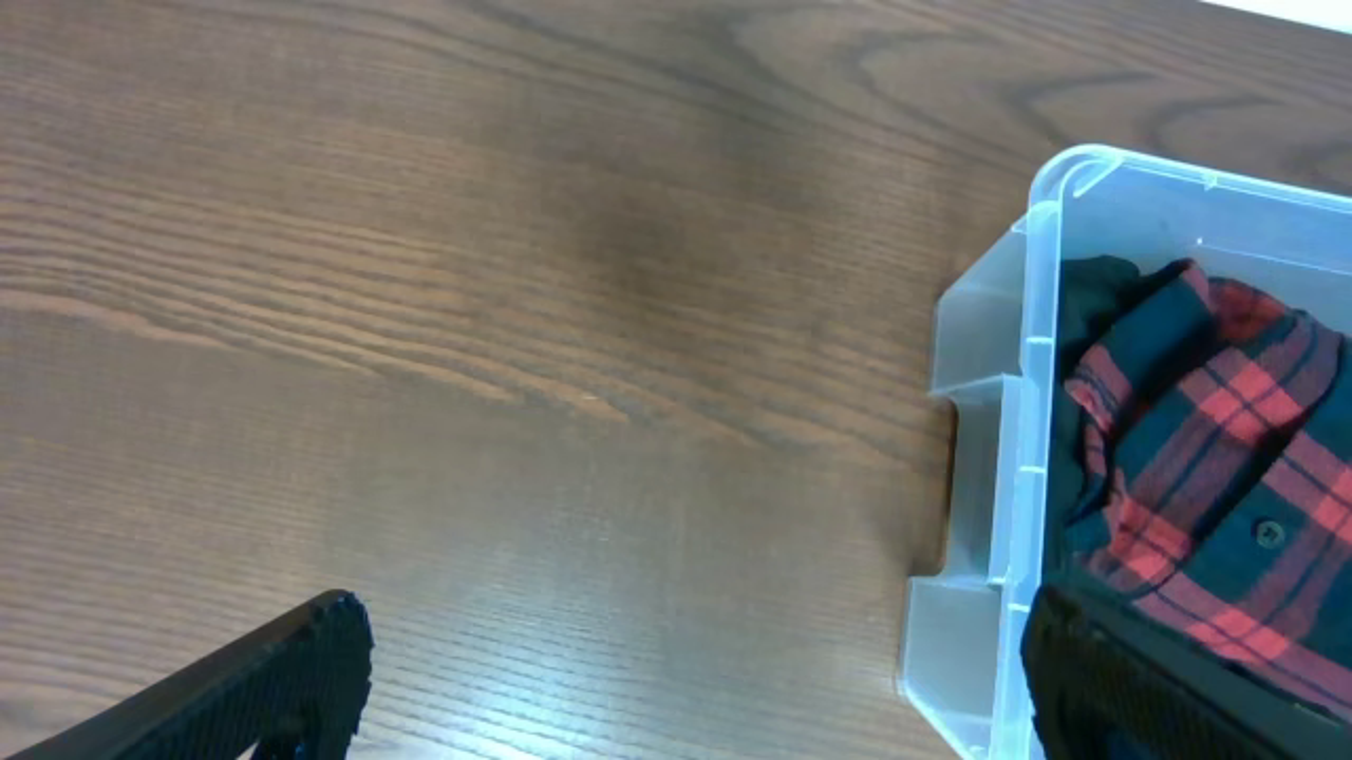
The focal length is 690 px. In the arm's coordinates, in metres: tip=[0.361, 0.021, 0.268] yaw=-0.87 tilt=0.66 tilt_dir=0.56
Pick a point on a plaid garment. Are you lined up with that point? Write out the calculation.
Plaid garment: at (1209, 387)
Where the gripper would land if lowered straight down: (621, 547)
Error right in the image ≈ 0.252 m
Error up in the image ≈ 0.072 m
Image right, in the arm's axes = (cos(yaw), sin(yaw)) = (cos(-0.87), sin(-0.87)) = (0.645, -0.764)
Image up, in the arm's axes = (-sin(yaw), cos(yaw)) = (0.764, 0.645)
Move = error right × image right + error up × image up = 0.252 × (0.645, -0.764) + 0.072 × (0.764, 0.645) = (0.218, -0.146) m
Goal = tip + move = (0.361, 0.021) + (0.218, -0.146) = (0.579, -0.125) m
Length of the move = √(0.218² + (-0.146)²) = 0.262 m
Lined up (within 0.02 m)? 0.262 ≥ 0.02, so no
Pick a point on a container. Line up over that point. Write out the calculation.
Container: at (1148, 210)
Where the gripper would land if lowered straight down: (621, 547)
Error right in the image ≈ 0.220 m
Error up in the image ≈ 0.146 m
Image right, in the arm's axes = (cos(yaw), sin(yaw)) = (cos(-0.87), sin(-0.87)) = (0.645, -0.764)
Image up, in the arm's axes = (-sin(yaw), cos(yaw)) = (0.764, 0.645)
Move = error right × image right + error up × image up = 0.220 × (0.645, -0.764) + 0.146 × (0.764, 0.645) = (0.253, -0.074) m
Goal = tip + move = (0.361, 0.021) + (0.253, -0.074) = (0.614, -0.053) m
Length of the move = √(0.253² + (-0.074)²) = 0.264 m
Lined up to begin with (within 0.02 m)? 0.264 ≥ 0.02, so no
